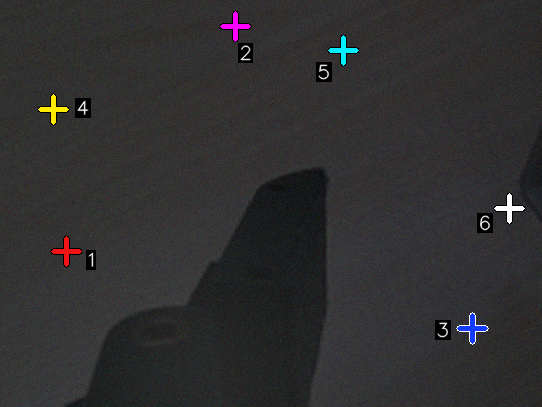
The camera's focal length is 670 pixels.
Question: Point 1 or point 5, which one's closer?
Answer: point 1

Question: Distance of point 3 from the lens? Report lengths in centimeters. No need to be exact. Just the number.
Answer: 16

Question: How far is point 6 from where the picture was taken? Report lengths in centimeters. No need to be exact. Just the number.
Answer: 18

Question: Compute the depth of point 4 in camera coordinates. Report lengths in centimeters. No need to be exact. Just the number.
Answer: 22

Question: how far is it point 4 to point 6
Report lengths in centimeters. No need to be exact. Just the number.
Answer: 14

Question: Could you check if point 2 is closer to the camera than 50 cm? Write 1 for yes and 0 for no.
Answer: 1

